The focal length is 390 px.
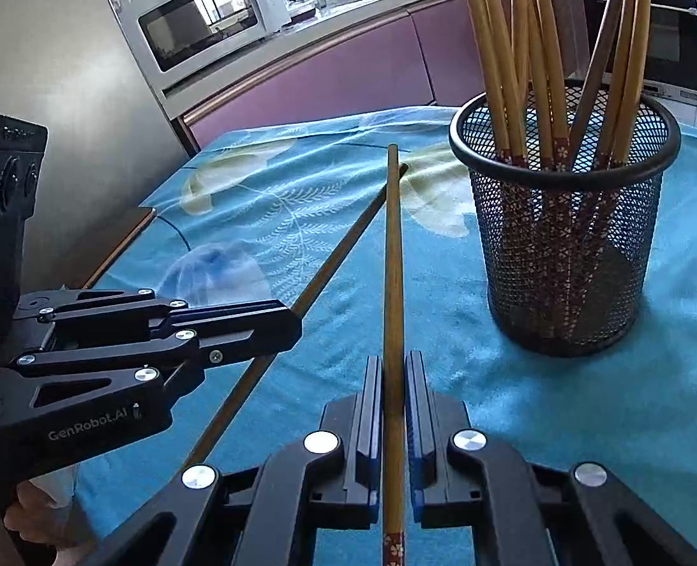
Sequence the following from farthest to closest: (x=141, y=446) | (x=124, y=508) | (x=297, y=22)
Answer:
1. (x=297, y=22)
2. (x=141, y=446)
3. (x=124, y=508)

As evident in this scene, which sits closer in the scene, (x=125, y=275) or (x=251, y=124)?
(x=125, y=275)

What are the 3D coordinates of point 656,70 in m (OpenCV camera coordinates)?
(1.645, -1.164, 1.400)

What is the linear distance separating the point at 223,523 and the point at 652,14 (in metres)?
2.386

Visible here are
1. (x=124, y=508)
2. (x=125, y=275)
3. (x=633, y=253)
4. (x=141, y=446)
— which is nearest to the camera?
(x=633, y=253)

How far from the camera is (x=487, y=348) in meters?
0.178

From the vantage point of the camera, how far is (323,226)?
0.298 meters

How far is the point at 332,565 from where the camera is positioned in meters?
0.131

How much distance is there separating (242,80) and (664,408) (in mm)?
884

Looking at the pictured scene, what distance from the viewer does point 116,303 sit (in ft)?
0.532

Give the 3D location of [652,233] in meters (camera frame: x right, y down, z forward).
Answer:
(0.116, -0.019, 0.117)

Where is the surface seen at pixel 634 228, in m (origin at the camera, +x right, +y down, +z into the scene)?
(0.098, -0.019, 0.108)

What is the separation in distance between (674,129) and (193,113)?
0.808 m

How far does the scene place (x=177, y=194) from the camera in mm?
467

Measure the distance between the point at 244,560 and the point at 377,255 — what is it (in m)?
0.215

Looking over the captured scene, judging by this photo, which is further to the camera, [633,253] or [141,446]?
[141,446]

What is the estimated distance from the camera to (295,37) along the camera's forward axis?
30.66 inches

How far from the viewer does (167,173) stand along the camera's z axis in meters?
0.636

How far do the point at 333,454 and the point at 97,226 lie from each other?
0.665 meters

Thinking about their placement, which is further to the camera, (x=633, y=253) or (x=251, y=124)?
(x=251, y=124)

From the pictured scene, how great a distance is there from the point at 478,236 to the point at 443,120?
165 mm

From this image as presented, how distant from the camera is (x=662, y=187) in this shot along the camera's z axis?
0.195 m

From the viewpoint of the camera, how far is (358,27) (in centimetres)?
87.1
